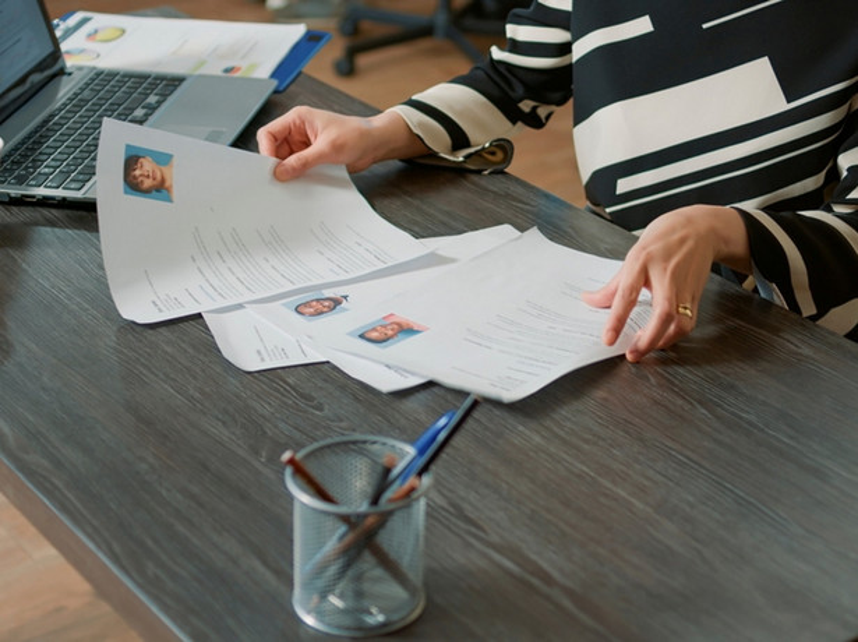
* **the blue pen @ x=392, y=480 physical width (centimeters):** 1.0
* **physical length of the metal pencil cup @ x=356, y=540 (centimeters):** 11.5
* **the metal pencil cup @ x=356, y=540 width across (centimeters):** 7.6
